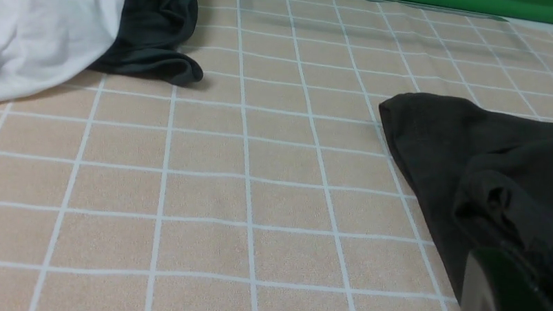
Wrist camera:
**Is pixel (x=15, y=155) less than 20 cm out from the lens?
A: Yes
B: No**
B

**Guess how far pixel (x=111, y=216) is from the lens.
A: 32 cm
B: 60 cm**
A

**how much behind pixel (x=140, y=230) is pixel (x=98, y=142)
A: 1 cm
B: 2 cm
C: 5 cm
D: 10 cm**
C

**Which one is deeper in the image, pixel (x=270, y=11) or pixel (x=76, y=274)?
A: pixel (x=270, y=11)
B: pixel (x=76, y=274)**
A

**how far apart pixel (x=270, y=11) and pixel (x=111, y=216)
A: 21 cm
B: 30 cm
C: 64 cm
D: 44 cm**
B

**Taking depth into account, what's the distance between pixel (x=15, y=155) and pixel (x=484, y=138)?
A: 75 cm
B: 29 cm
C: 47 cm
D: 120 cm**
B

